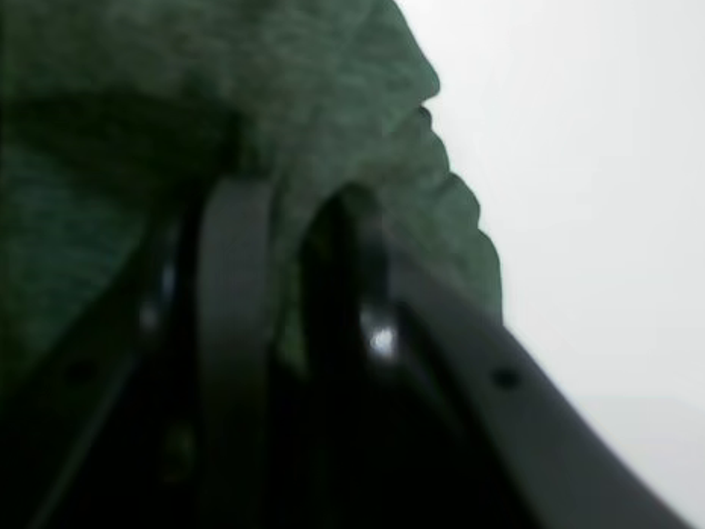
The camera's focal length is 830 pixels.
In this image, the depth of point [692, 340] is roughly 14 cm.
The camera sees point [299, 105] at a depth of 11 cm.
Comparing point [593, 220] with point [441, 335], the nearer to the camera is point [441, 335].
